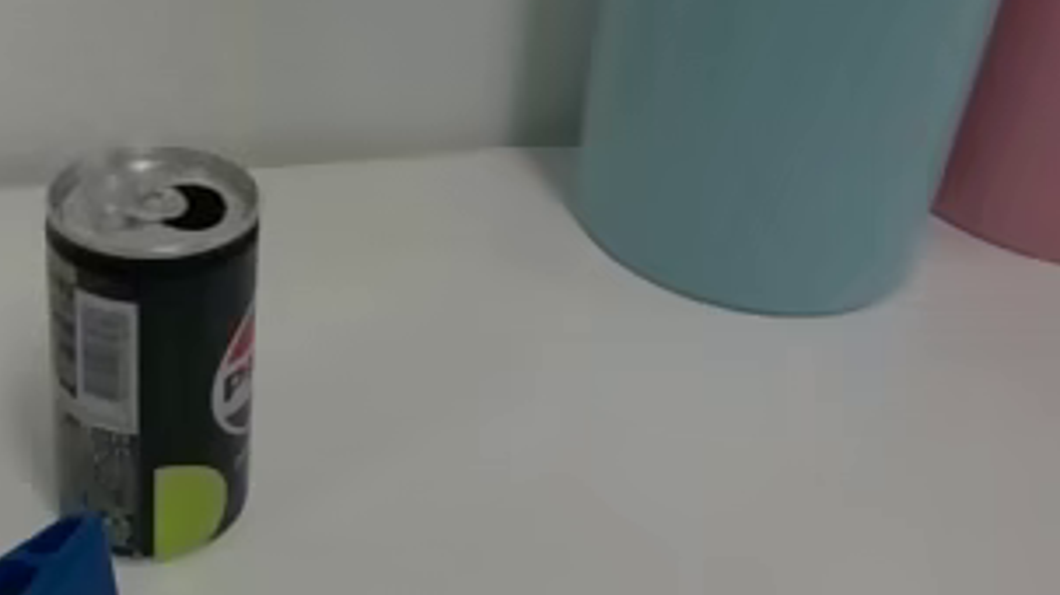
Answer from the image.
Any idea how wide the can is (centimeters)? about 5.0 cm
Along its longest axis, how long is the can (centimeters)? about 11.1 cm
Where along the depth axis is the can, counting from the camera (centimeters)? about 34.3 cm
